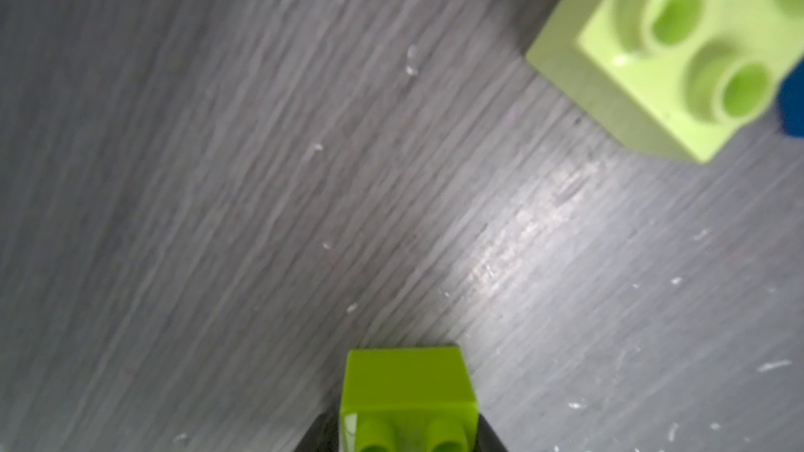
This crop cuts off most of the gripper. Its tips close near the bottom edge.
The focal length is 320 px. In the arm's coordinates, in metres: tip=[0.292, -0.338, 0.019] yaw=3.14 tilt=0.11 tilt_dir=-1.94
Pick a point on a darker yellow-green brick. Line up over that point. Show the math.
Darker yellow-green brick: pixel (407, 388)
Where the gripper would land: (393, 432)
Gap right in the image ≈ 0.003 m
Gap up in the image ≈ 0.026 m
Image right, in the arm's axes = (cos(yaw), sin(yaw)) = (cos(3.14), sin(3.14)) = (-1.000, 0.002)
Image up, in the arm's axes = (-sin(yaw), cos(yaw)) = (-0.002, -1.000)
Move = gap right × image right + gap up × image up = 0.003 × (-1.000, 0.002) + 0.026 × (-0.002, -1.000) = (-0.003, -0.026) m
New position = tip + move = (0.292, -0.338) + (-0.003, -0.026) = (0.289, -0.364) m
Length of the move = √((-0.003)² + (-0.026)²) = 0.026 m
Lined up already (within 0.02 m)? 0.026 ≥ 0.02, so no
